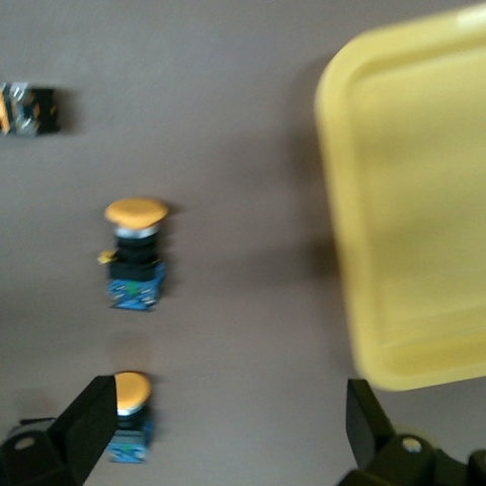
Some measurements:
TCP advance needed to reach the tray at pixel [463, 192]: 130 millimeters
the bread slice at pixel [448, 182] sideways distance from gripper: not in frame
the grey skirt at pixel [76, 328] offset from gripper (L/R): no grey skirt in this image
